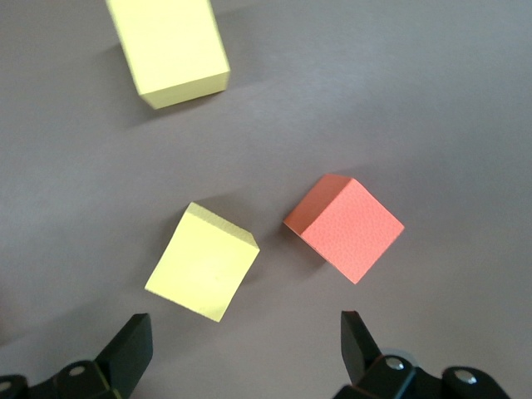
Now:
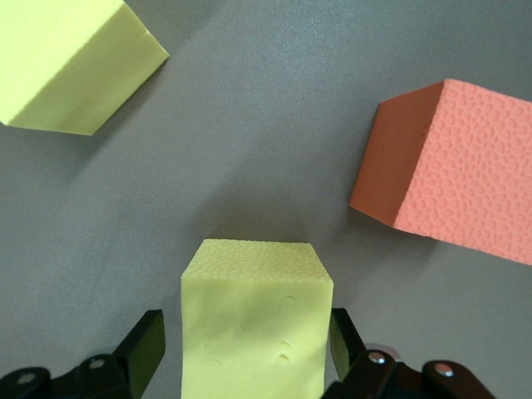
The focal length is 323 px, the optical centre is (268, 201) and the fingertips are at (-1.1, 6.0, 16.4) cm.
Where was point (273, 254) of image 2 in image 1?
[231, 227]
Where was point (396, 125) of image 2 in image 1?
[325, 189]
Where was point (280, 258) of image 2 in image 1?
[234, 230]
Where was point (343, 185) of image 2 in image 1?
[284, 209]
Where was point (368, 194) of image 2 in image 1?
[295, 218]
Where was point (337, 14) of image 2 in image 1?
[323, 116]
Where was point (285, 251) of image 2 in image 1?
[237, 229]
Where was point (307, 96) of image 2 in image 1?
[288, 150]
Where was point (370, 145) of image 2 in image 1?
[309, 194]
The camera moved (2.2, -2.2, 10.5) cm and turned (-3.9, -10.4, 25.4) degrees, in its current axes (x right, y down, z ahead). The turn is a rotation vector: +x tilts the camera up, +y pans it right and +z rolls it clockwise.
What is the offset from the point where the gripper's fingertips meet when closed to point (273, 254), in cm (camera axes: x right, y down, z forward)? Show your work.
In image 1: (231, 227)
Lens distortion: small
With the camera's turn undone = (231, 227) rotated by (3.9, 10.4, -25.4) degrees = (298, 206)
Parallax in y = 206 - 254 = -48 px
Pixels from centre = 206 - 201 = 5 px
Depth = (focal length * move down - pixels from centre * move ahead) / parallax = (323 * (-2.2) - 5 * 10.5) / (-48) = (-710.6 - 52.5) / (-48) = -763.1 / (-48) = 15.9 cm
Right of the camera = (x - centre x) * depth / focal length = (273 - 268) * 15.9 / 323 = 0.2 cm
Down from the camera = (y - centre y) * depth / focal length = (254 - 201) * 15.9 / 323 = 2.6 cm
Offset = (right, down, depth) - fingertips = (0.2, 2.6, 15.9) - (-1.1, 6.0, 16.4) = (1.3, -3.4, -0.5) cm
Would the fingertips close on that exact spot? no
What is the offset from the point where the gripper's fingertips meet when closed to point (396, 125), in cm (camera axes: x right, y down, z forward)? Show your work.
In image 1: (325, 189)
Lens distortion: small
With the camera's turn undone = (325, 189) rotated by (3.9, 10.4, -25.4) degrees = (370, 129)
Parallax in x = 370 - 396 = -26 px
Pixels from centre = 370 - 268 = 102 px
Depth = (focal length * move right - pixels from centre * move ahead) / parallax = (323 * 2.2 - 102 * 10.5) / (-26) = (710.6 - 1071) / (-26) = -360.4 / (-26) = 13.9 cm
Right of the camera = (x - centre x) * depth / focal length = (396 - 268) * 13.9 / 323 = 5.5 cm
Down from the camera = (y - centre y) * depth / focal length = (125 - 201) * 13.9 / 323 = -3.3 cm
Offset = (right, down, depth) - fingertips = (5.5, -3.3, 13.9) - (-1.1, 6.0, 16.4) = (6.6, -9.3, -2.5) cm
Would the fingertips close on that exact spot? no
